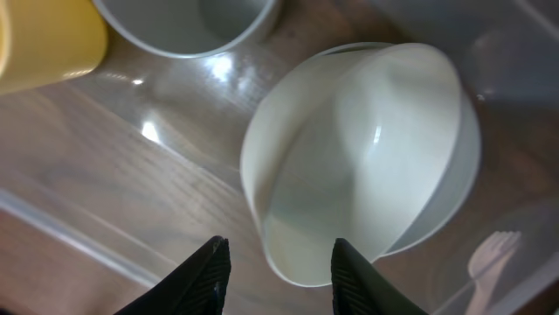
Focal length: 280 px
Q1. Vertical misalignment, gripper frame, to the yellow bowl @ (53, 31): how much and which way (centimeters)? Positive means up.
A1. 7.0

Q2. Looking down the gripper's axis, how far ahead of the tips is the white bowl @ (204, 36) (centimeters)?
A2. 13.1

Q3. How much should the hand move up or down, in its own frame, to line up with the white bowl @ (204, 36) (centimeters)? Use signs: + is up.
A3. 6.6

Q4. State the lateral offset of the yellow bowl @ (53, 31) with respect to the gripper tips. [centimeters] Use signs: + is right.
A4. -11.3

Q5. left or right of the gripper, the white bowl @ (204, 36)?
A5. left

